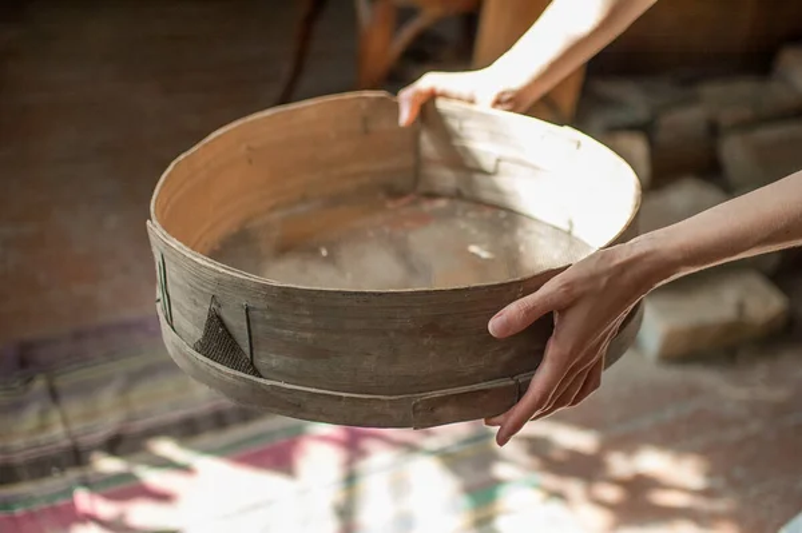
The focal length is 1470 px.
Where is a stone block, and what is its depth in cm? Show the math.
Pixel: (710, 313)
Edges: (639, 331), (785, 295)
Size in the image = √((785 - 639)² + (331 - 295)²) = 150 px
Actual size ≈ 18.0 cm
Distance from the camera = focal length · actual size / size in the image = 1470 · 18.0 / 150 = 176.4 cm
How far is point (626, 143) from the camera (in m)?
1.982
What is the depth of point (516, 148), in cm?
102.2
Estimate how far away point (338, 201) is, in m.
1.075
